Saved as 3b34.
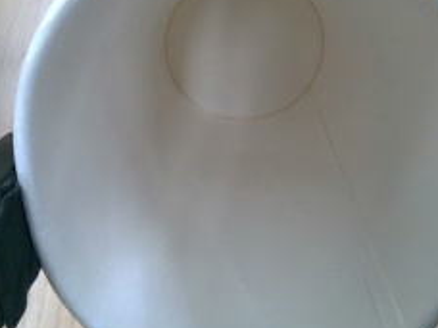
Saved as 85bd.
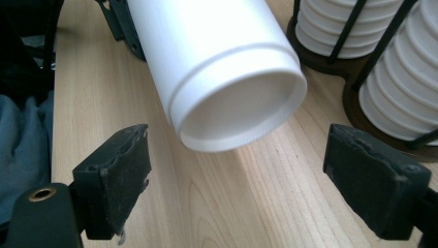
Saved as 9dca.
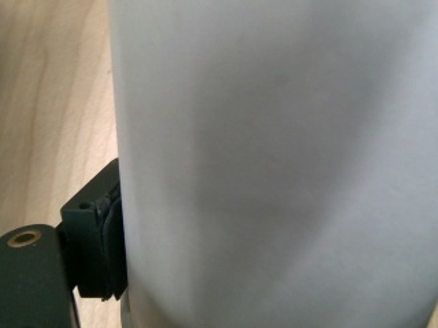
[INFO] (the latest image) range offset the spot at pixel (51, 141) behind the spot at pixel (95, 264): 8 cm
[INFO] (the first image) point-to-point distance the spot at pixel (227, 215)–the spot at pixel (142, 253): 3 cm
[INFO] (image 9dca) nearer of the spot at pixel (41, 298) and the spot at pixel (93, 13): the spot at pixel (41, 298)
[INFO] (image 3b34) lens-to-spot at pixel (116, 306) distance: 8 cm
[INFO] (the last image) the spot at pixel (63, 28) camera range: 16 cm
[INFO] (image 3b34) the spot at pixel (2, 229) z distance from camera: 7 cm
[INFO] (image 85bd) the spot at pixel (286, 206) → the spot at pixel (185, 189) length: 8 cm
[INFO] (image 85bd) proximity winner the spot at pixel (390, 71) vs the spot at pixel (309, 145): the spot at pixel (390, 71)
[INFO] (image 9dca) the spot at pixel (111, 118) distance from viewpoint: 15 cm
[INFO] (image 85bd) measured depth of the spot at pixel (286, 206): 18 cm
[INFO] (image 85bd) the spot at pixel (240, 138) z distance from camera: 13 cm
